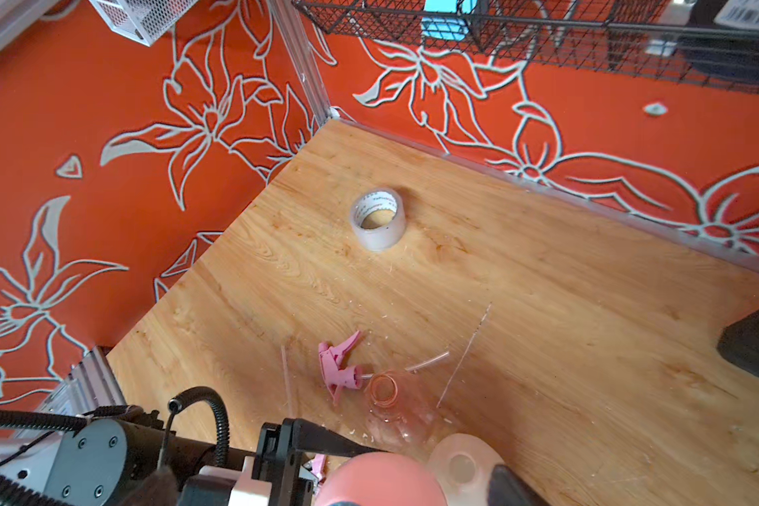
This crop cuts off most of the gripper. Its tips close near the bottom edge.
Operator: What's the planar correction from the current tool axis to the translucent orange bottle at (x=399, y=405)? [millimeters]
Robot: right: 67 mm, down: 166 mm
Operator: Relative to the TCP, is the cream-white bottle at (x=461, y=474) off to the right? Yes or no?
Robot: yes
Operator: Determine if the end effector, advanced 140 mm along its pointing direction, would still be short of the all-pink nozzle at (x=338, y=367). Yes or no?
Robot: yes
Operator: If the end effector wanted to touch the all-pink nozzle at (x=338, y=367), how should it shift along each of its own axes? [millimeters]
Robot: right: 5 mm, down: 229 mm, forward: 341 mm
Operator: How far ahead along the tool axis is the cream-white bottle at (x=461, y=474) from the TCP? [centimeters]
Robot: 12.6 cm
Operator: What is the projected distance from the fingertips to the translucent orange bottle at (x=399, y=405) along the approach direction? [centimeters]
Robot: 20.3 cm
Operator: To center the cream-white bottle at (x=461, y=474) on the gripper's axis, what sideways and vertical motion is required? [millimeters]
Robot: right: 105 mm, down: 163 mm
